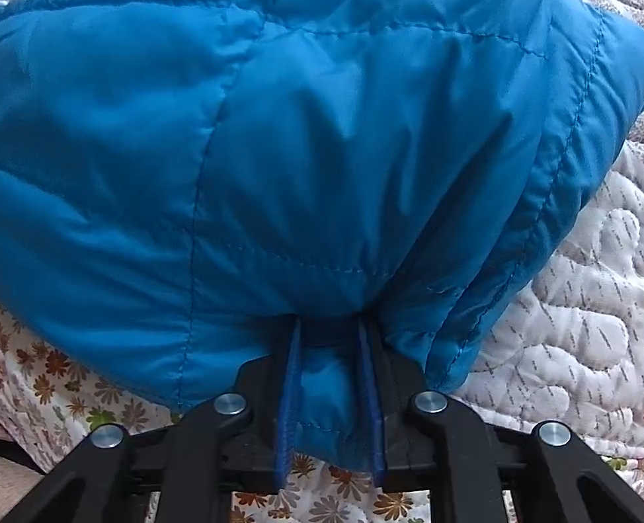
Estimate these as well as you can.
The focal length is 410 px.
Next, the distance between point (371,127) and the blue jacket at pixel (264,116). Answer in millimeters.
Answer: 23
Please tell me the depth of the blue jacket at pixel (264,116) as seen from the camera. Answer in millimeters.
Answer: 81
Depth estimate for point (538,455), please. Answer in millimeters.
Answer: 61
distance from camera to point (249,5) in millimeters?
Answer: 83
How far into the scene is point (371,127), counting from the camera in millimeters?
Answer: 79
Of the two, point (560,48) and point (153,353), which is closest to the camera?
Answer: point (560,48)
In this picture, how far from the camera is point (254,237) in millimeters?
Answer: 93
